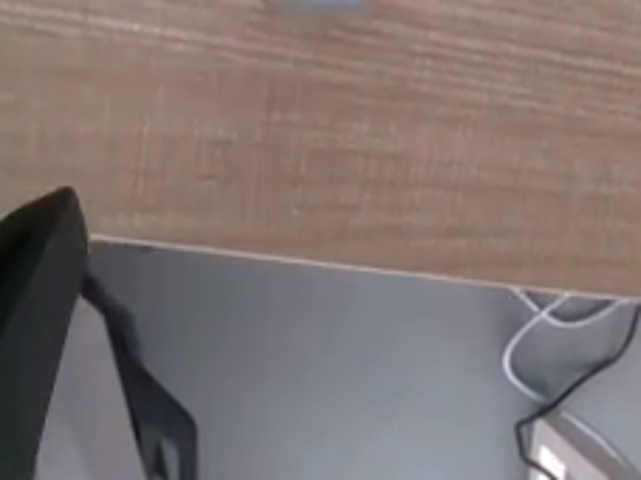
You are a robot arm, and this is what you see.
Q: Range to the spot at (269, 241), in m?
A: I'd say 0.293 m.
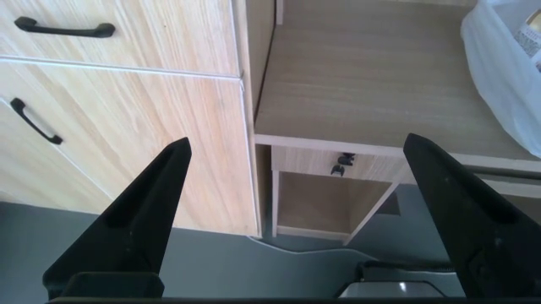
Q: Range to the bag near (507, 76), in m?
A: I'd say 0.442 m.
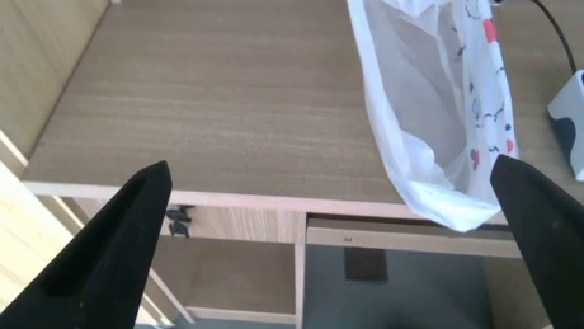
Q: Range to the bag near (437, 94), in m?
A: I'd say 0.518 m.
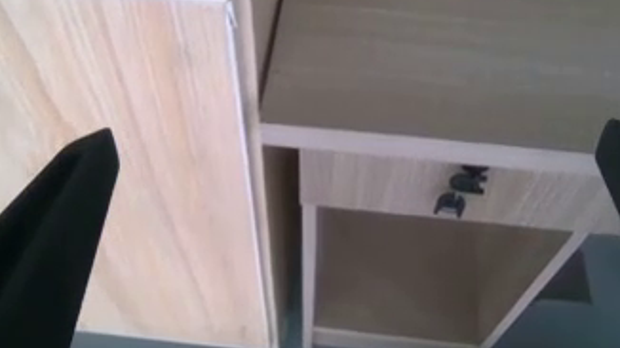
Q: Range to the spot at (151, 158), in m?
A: I'd say 0.550 m.
